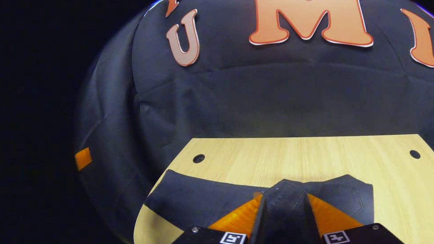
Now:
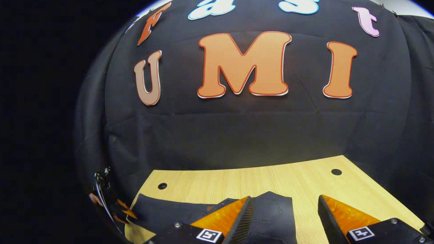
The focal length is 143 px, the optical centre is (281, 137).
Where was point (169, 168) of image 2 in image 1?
[212, 135]
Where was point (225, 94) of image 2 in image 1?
[288, 40]
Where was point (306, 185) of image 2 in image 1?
[384, 167]
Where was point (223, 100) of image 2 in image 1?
[285, 47]
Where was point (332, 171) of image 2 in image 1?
[410, 152]
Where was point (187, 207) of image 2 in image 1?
[225, 190]
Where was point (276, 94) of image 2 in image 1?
[358, 45]
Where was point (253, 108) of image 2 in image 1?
[327, 59]
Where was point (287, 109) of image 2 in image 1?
[371, 65]
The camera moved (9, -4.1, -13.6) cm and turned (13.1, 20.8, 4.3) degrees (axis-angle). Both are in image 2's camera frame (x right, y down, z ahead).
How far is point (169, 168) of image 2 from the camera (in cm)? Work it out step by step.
Match in image 1: (212, 135)
Lens distortion: too large to triangulate
Estimated depth ≈ 58.9 cm
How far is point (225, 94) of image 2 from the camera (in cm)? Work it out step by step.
Match in image 1: (288, 40)
Lens distortion: too large to triangulate
Estimated depth ≈ 48.6 cm
